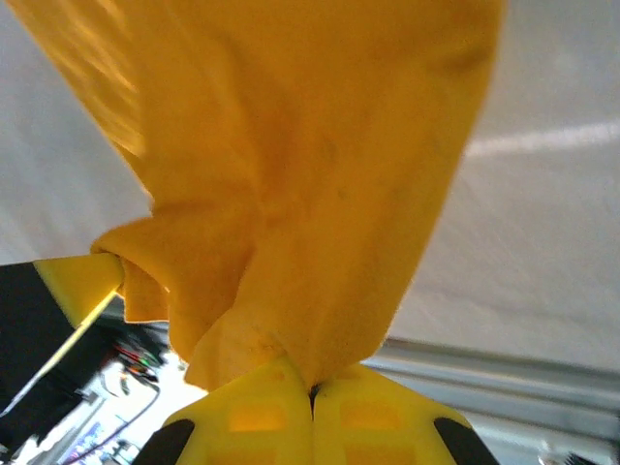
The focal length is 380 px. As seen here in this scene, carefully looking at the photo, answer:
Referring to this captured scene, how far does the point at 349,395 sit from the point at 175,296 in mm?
130

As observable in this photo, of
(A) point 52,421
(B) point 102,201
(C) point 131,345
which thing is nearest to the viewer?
(B) point 102,201

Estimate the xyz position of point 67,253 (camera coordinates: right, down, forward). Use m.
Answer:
(-0.238, 0.020, 0.377)

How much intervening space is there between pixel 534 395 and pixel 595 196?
0.137 meters

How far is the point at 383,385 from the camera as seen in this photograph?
73 millimetres

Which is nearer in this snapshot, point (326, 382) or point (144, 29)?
point (326, 382)

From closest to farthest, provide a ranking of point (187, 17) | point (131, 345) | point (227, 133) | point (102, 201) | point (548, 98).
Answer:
point (548, 98)
point (187, 17)
point (227, 133)
point (102, 201)
point (131, 345)

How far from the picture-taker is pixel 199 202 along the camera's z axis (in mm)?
200

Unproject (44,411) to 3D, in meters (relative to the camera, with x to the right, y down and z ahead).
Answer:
(-0.272, 0.185, 0.392)

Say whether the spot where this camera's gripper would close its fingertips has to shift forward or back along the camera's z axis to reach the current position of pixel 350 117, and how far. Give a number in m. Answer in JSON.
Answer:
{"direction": "forward", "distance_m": 0.050}

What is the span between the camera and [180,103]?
183mm

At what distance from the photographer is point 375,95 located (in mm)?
135

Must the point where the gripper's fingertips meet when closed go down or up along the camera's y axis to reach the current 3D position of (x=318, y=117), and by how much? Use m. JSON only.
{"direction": "up", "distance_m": 0.082}

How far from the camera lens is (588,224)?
0.467ft

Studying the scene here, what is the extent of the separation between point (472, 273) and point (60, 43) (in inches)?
9.28

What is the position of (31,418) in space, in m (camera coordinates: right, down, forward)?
(-0.278, 0.188, 0.383)

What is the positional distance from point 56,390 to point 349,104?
449 millimetres

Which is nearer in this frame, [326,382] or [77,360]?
[326,382]

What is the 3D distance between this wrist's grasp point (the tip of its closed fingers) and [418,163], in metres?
0.073

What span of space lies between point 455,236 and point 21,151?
31.2 centimetres

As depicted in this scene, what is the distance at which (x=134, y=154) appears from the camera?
21.6 centimetres

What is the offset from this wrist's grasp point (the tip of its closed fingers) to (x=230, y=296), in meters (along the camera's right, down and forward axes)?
(-0.039, -0.004, 0.095)

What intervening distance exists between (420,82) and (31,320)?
0.181 metres

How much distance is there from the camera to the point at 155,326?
38.5cm

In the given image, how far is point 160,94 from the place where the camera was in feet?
0.608

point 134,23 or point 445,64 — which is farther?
point 134,23

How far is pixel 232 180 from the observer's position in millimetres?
189
